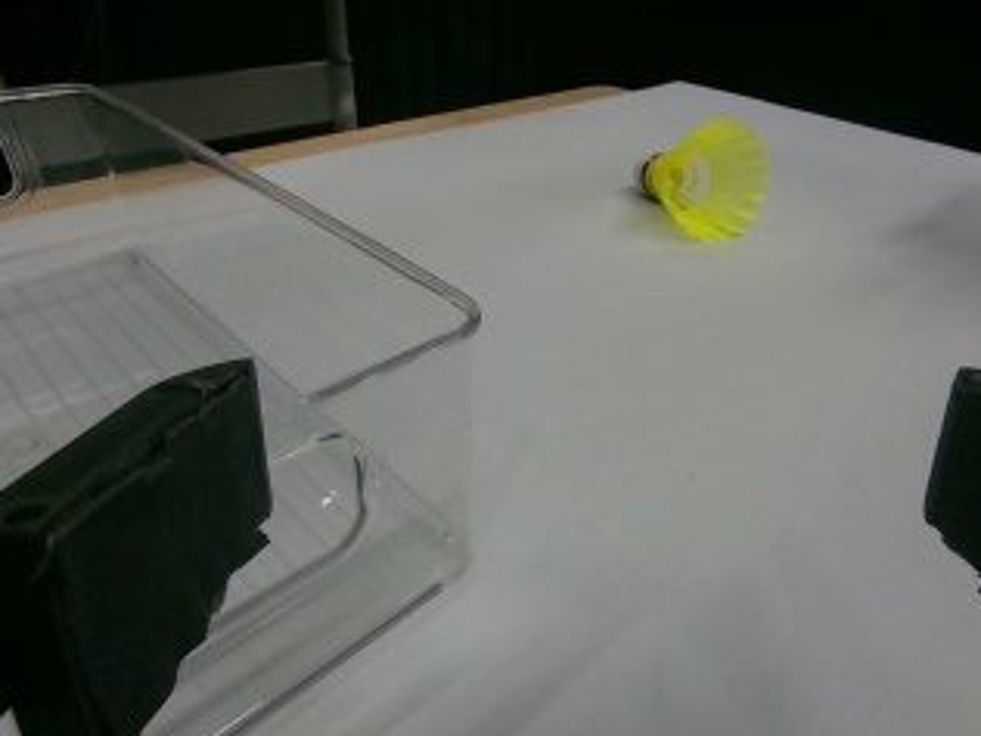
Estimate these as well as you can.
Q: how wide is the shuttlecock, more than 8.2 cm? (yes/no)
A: no
